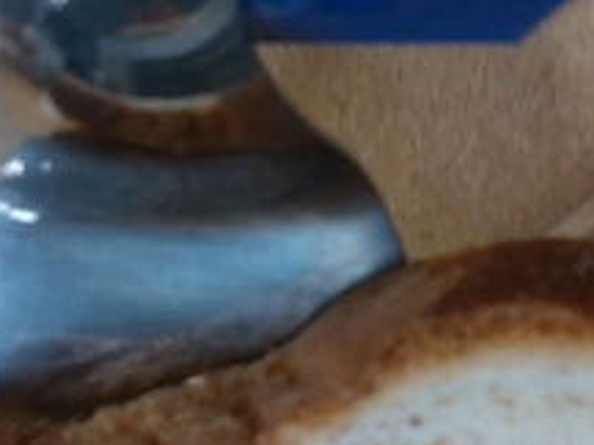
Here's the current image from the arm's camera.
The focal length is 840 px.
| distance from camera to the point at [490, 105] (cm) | 25.3 |
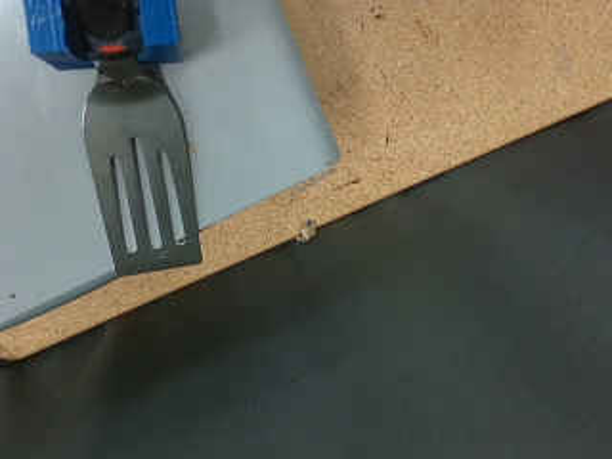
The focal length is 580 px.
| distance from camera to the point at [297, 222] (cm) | 57.4 |
